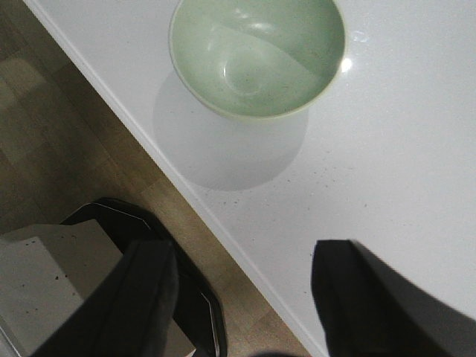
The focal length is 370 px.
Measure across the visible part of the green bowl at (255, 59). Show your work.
Physical size: about 12.2 cm
Opposite edges: (172, 59), (341, 59)
Size in the image = 341 - 172 = 169 px
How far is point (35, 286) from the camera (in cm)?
60.5
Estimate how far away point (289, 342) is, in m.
1.033
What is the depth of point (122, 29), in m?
0.347
